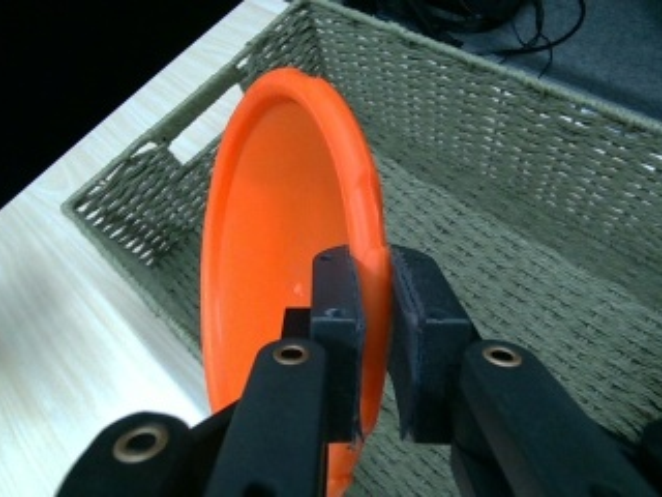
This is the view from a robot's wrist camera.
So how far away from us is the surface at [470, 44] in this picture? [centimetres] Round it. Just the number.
153

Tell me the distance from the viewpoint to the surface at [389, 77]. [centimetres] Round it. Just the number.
38

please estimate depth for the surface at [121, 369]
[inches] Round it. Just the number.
15

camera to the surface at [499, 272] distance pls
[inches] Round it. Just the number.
14

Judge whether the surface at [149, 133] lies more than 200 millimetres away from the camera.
Yep

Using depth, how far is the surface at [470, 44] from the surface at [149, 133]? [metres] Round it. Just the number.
1.47

